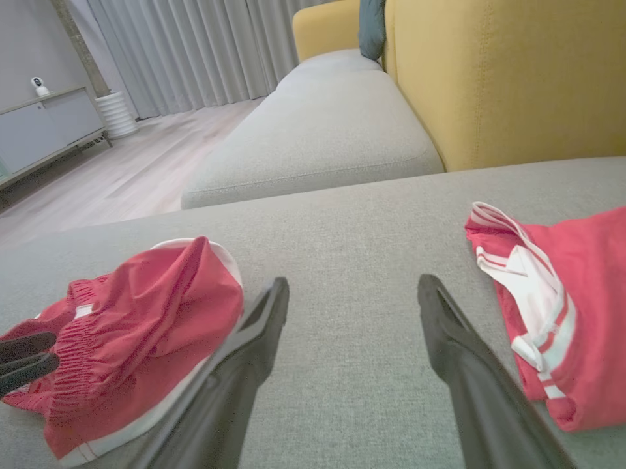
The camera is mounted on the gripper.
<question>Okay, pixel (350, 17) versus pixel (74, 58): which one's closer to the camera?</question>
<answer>pixel (350, 17)</answer>
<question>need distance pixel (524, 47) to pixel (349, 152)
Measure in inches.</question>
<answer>approx. 12.8 in</answer>
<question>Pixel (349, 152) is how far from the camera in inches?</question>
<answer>approx. 25.5 in</answer>
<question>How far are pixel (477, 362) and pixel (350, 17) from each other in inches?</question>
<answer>approx. 113.5 in</answer>
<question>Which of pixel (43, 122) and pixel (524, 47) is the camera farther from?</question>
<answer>pixel (43, 122)</answer>
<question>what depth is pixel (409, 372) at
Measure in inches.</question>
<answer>approx. 7.6 in</answer>
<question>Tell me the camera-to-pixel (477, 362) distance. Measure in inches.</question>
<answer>approx. 2.6 in</answer>
